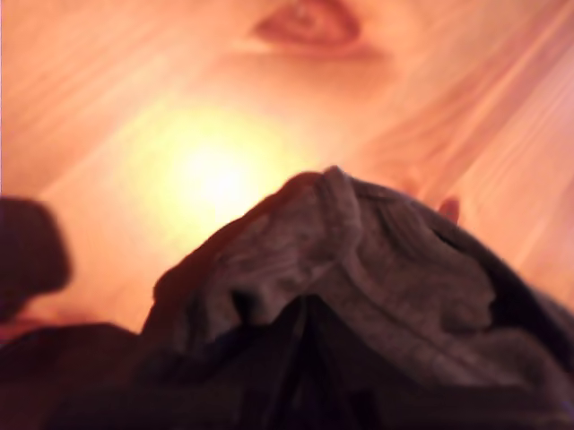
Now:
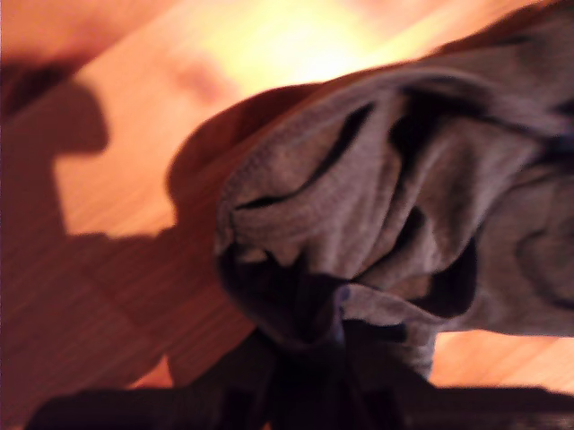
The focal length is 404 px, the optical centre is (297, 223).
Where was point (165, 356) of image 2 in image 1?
out of view
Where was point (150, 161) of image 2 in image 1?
out of view
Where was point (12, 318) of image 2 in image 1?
out of view
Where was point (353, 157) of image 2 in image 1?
out of view
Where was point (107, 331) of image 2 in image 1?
out of view
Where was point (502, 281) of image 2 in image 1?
out of view
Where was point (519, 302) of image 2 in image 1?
out of view
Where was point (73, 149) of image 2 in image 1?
out of view
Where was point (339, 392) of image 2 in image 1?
on the gripper
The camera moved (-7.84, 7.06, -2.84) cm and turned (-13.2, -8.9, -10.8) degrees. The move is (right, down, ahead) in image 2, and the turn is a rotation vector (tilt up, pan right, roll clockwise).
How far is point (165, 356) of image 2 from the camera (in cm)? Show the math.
Match in image 1: out of view, so can't triangulate
Depth ≈ 17.2 cm
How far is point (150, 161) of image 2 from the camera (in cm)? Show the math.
Match in image 1: out of view, so can't triangulate
Depth ≈ 14.6 cm
